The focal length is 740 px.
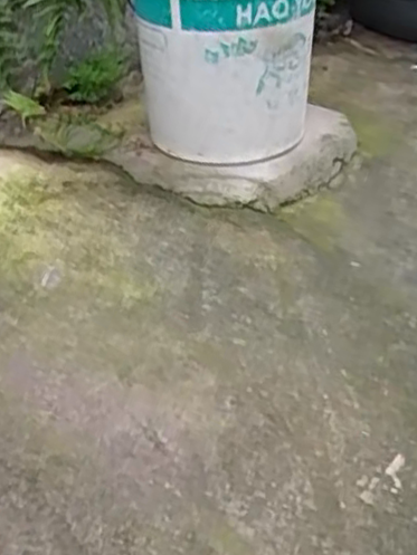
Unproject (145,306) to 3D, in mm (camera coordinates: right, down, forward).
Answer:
(-74, 34, 873)

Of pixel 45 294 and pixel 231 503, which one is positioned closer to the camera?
pixel 231 503

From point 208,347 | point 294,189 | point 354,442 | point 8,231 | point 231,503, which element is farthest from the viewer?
point 294,189

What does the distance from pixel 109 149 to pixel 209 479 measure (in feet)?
2.278

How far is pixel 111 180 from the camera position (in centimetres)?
114.5

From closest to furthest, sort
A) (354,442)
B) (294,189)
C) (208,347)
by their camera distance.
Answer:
(354,442) → (208,347) → (294,189)

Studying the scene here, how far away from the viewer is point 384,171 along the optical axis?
1257 millimetres

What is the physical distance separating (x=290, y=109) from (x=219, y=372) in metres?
0.545

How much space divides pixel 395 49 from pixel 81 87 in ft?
2.503

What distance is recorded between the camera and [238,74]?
108.3 cm

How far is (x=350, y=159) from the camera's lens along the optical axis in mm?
1261

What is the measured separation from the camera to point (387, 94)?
147.6cm

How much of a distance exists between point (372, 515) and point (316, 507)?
51 millimetres

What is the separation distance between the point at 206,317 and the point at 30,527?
1.090 ft

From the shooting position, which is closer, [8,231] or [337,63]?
[8,231]

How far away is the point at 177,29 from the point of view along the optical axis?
1060 millimetres

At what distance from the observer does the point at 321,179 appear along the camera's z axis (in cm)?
121.9

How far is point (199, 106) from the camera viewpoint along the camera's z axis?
1.138m

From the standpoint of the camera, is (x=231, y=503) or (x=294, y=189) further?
(x=294, y=189)

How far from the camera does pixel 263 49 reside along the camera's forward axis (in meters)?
1.067

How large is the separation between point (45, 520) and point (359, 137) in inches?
35.94

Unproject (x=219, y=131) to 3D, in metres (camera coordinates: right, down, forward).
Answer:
(0.017, -0.229, 1.156)

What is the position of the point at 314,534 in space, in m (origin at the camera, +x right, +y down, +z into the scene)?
(0.092, 0.223, 0.653)
